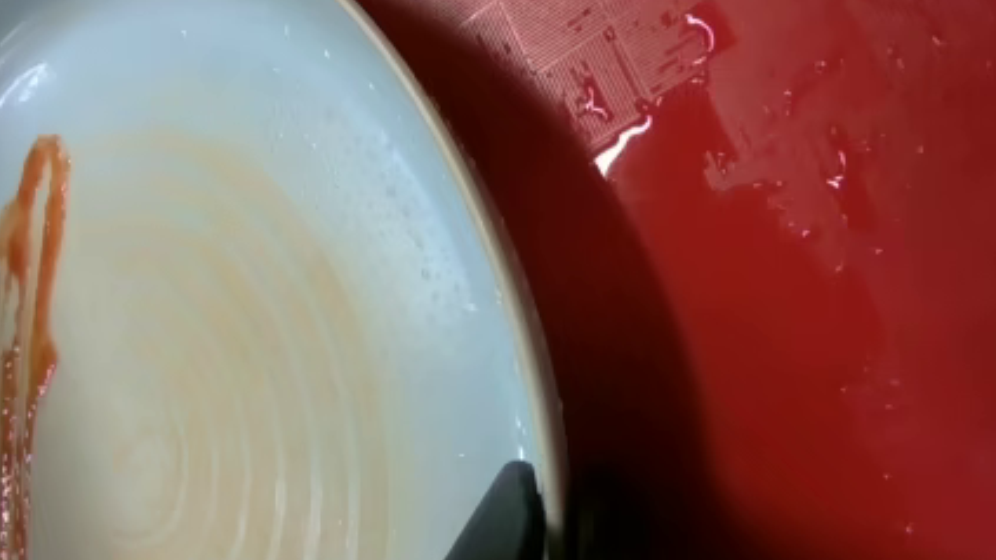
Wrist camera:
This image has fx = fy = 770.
- In this wrist-cam shot, is the tray at (x=874, y=149) on the left or the right side of the fingers?
= right
- What lateral offset do the fingertips have to make up to be aligned with the streaked plate at (x=166, y=337)? Give it in cm. Roughly is fine. Number only. Use signs: + is right.
= -6
- Along the gripper's pointing direction, how far is the fingertip plane from the streaked plate at (x=166, y=337)? Give it in cm. Roughly is fine. Number only.
= 3
